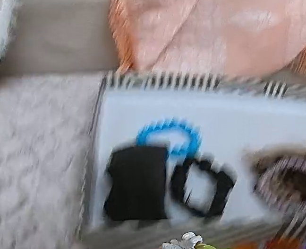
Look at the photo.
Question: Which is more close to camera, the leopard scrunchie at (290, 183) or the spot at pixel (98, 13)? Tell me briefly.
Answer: Looks like the leopard scrunchie at (290, 183).

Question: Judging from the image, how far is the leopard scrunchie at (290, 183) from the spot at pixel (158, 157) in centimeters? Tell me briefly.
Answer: My estimate is 12.5 cm.

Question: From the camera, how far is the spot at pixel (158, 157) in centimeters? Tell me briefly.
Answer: Maybe 23.7 cm.

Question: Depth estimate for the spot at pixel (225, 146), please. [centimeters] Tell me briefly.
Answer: Roughly 30.9 cm.

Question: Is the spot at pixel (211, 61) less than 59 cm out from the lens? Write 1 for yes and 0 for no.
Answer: 1

